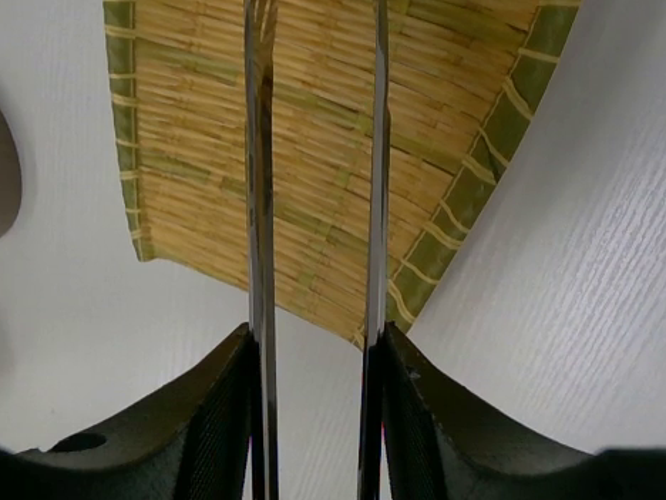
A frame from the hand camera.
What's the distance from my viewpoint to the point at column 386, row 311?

Roughly 214 mm.

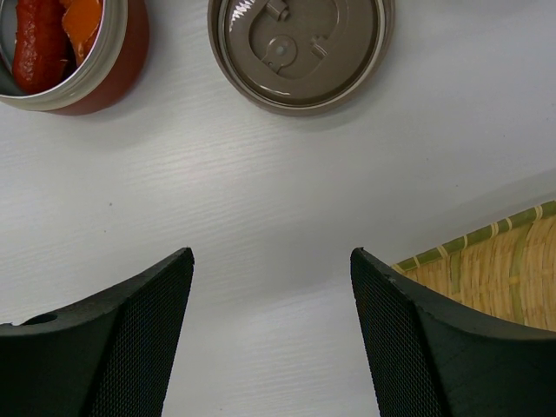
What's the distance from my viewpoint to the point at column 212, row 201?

Roughly 245 mm.

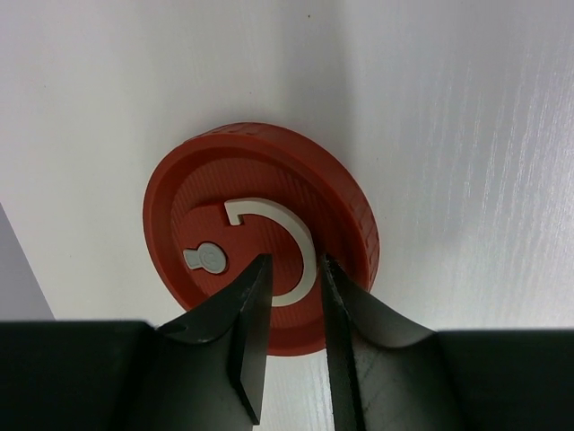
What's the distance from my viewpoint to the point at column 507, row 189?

Roughly 123 mm.

